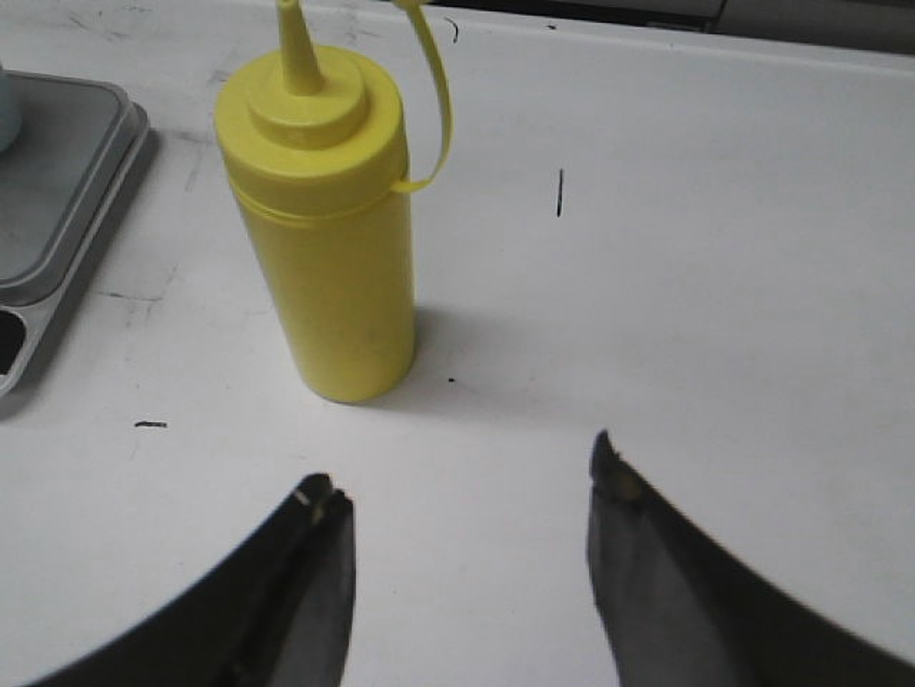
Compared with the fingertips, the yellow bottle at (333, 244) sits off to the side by 4 centimeters to the left.
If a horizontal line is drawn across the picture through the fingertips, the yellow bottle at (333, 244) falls above it.
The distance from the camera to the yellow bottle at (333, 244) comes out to 24 centimeters.
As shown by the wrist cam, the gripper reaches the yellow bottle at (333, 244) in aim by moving up.
